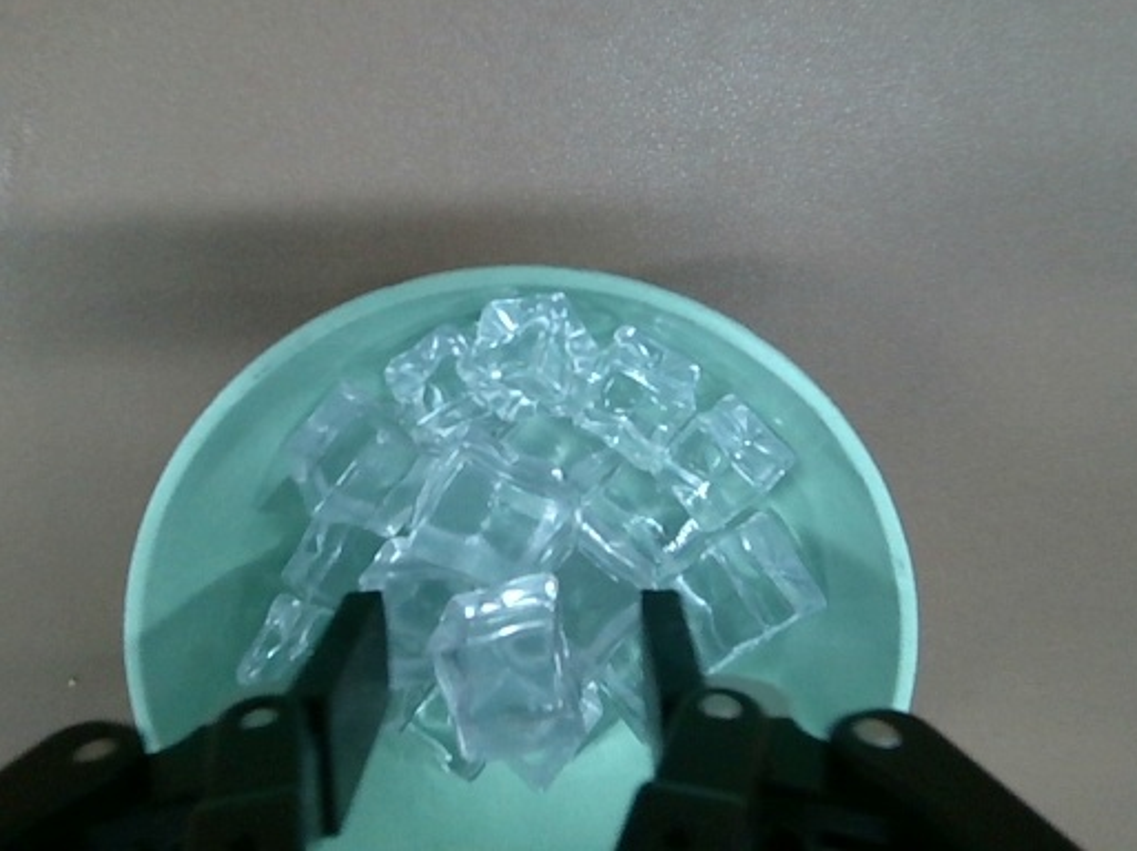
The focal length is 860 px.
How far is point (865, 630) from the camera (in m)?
0.148
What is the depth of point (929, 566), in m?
0.196
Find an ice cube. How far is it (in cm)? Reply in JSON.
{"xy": [728, 457], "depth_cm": 16.0}
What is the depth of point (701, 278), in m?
0.186
